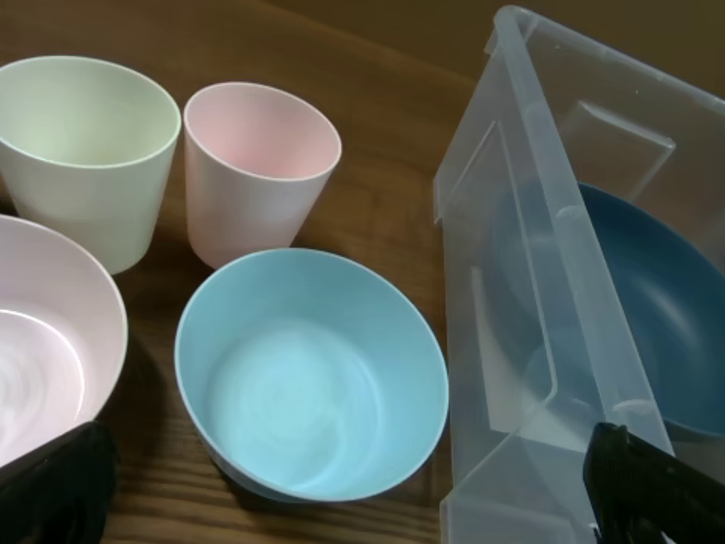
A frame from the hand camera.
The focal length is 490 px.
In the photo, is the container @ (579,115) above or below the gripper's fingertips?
above
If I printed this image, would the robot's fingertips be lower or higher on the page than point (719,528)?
higher
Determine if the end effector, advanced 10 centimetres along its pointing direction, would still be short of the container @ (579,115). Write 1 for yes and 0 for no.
1
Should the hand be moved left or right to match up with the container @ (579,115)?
right
